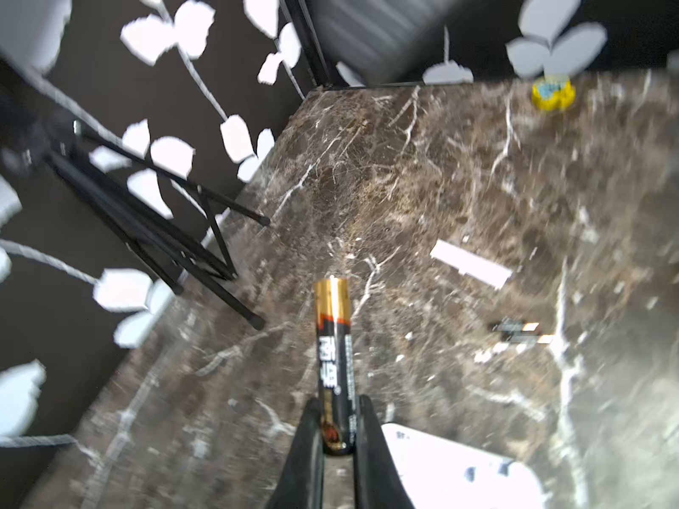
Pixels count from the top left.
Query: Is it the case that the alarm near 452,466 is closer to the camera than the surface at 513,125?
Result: Yes
